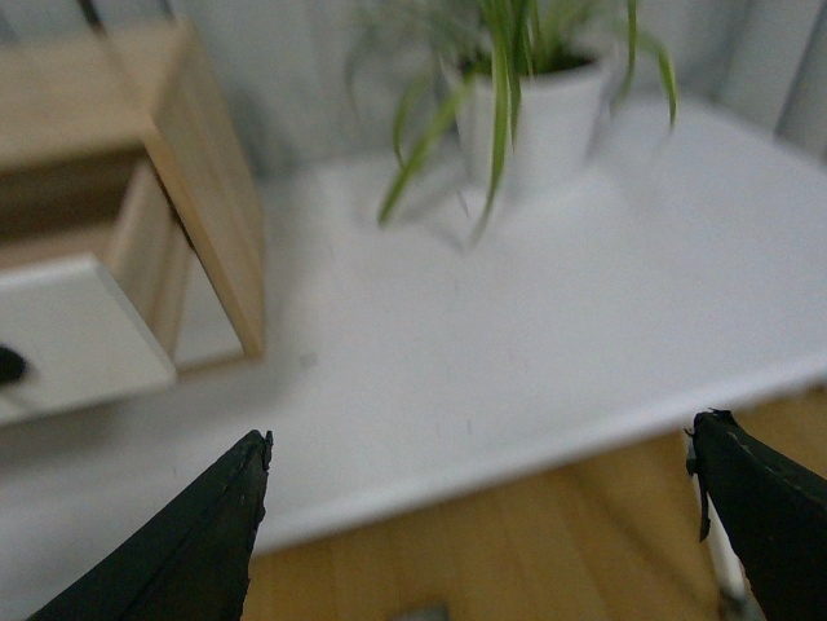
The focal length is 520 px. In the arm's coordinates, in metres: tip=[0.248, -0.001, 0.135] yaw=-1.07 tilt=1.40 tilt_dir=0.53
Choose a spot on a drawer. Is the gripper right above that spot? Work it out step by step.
Drawer: pixel (67, 272)
Where the gripper would land: below the image
Gap right in the image ≈ -0.148 m
Gap up in the image ≈ 0.102 m
Image right, in the arm's axes = (cos(yaw), sin(yaw)) = (cos(-1.07), sin(-1.07)) = (0.480, -0.877)
Image up, in the arm's axes = (-sin(yaw), cos(yaw)) = (0.877, 0.480)
Move = gap right × image right + gap up × image up = -0.148 × (0.480, -0.877) + 0.102 × (0.877, 0.480) = (0.018, 0.179) m
Goal = tip + move = (0.248, -0.001) + (0.018, 0.179) = (0.266, 0.178) m
Distance to move = √(0.018² + 0.179²) = 0.180 m
Lined up (within 0.02 m)? 0.180 ≥ 0.02, so no
